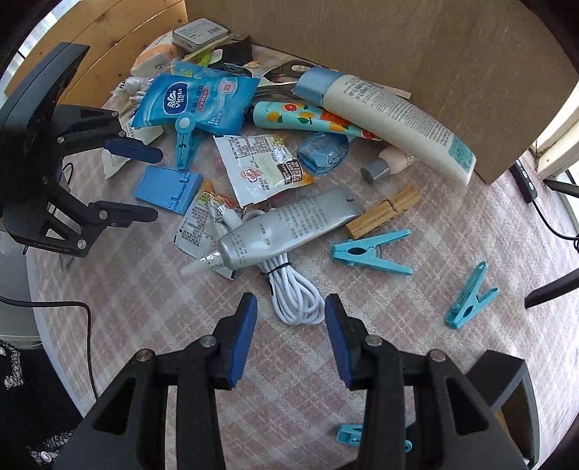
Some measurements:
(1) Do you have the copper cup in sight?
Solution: no
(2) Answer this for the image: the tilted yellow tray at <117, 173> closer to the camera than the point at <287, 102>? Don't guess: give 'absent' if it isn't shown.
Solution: absent
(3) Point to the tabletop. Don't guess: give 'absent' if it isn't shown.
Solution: <416, 325>
